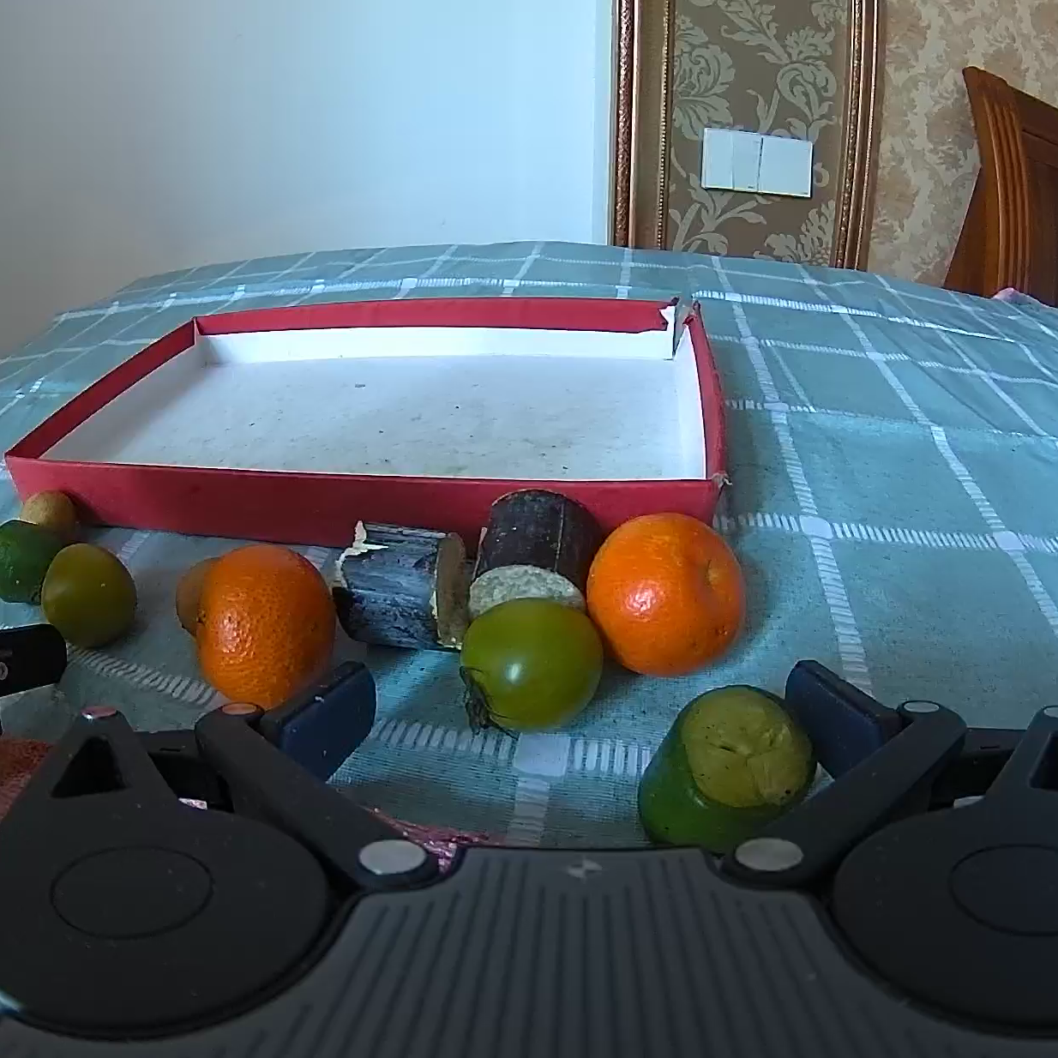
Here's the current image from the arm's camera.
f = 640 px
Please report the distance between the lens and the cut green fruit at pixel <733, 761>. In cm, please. roughly 11.6 cm
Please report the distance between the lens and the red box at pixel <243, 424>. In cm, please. roughly 28.9 cm
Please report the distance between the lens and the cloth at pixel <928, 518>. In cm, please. roughly 23.6 cm
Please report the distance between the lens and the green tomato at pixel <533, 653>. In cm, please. roughly 14.1 cm
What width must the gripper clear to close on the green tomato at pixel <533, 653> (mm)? roughly 33 mm
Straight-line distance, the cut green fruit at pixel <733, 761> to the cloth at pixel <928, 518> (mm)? roughly 171 mm
